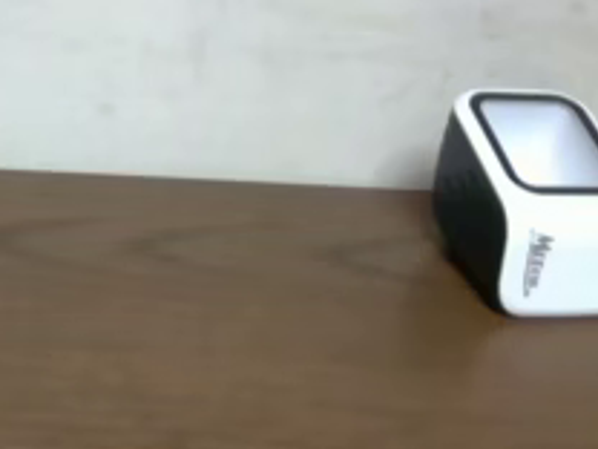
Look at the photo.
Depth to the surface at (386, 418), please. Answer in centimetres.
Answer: 41.7 centimetres
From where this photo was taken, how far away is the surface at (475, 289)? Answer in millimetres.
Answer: 539 millimetres
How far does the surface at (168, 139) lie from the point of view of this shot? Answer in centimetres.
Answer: 61.3 centimetres
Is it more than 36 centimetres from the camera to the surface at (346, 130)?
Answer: yes
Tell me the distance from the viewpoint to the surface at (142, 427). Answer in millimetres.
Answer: 384 millimetres
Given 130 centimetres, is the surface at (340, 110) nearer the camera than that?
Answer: yes
